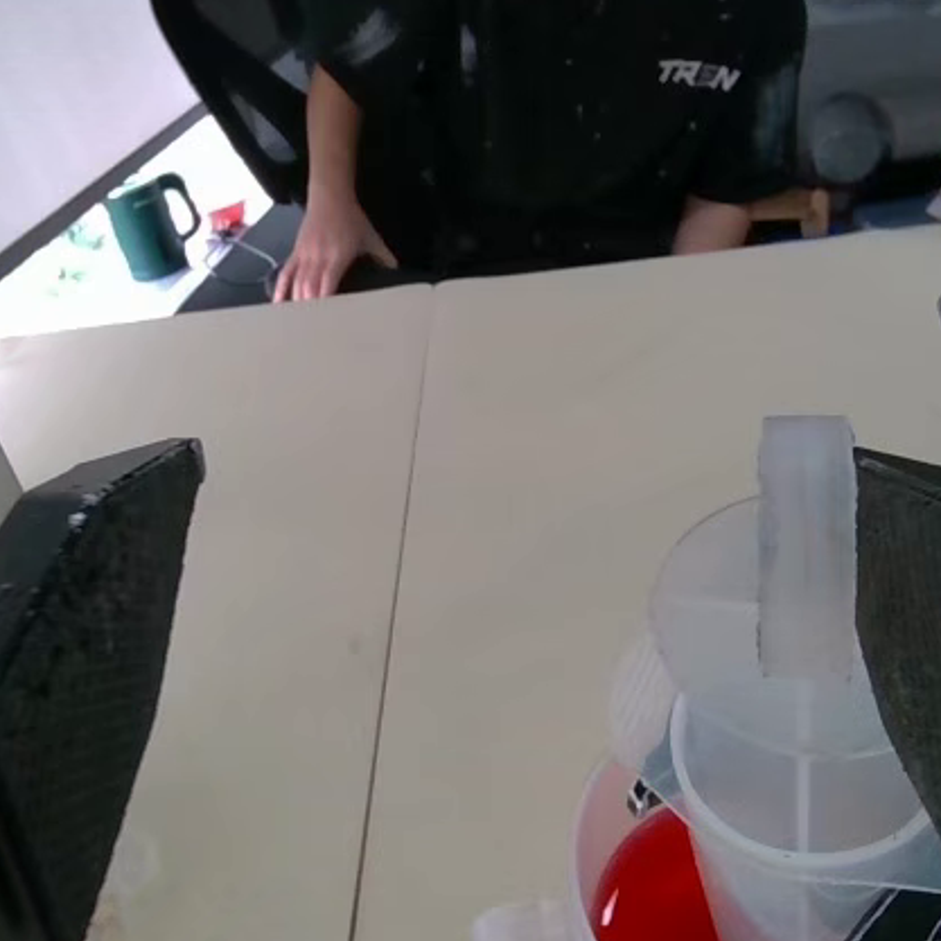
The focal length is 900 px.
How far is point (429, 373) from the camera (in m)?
0.594
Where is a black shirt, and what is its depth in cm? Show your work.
Pixel: (581, 66)
Edges: (326, 68), (797, 68)
Apparent span = 797 - 326 = 471 px
Actual span: about 47.5 cm
Depth = focal length * actual span / apparent span = 900 * 47.5 / 471 = 90.8 cm
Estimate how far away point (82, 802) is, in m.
0.069
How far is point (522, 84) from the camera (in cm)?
89.4
